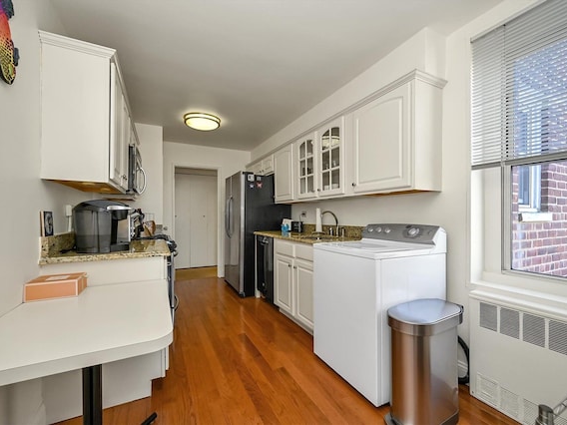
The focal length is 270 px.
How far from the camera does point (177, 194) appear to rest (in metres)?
5.58

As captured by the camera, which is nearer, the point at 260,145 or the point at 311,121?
the point at 311,121

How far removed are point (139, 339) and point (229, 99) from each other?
271 centimetres

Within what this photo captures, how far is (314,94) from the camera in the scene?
9.38 ft

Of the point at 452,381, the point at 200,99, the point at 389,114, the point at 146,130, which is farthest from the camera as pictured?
the point at 146,130

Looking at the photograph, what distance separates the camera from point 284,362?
2.06 metres

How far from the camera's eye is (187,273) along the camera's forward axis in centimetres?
520

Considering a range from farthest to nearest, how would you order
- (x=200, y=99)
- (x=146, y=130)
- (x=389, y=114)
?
1. (x=146, y=130)
2. (x=200, y=99)
3. (x=389, y=114)

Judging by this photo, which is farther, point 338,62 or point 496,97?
point 338,62

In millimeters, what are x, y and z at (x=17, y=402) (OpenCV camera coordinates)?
(-1132, 810, 1153)

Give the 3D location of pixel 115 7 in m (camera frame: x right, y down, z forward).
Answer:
(-1.04, -1.28, 1.68)

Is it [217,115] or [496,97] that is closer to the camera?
[496,97]

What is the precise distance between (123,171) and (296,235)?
1891mm

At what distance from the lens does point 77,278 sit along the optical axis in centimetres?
136

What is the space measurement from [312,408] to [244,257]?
7.71 feet

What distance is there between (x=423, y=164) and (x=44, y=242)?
240 centimetres

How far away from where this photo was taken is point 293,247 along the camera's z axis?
2.76 m

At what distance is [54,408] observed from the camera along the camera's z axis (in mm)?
1432

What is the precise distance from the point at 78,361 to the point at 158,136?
3.67 metres

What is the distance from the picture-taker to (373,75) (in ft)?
7.51

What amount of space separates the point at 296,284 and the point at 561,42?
2488 millimetres

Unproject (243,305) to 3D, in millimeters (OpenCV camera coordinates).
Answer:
(-504, 1169, 3370)

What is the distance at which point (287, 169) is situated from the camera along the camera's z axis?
3.51 metres
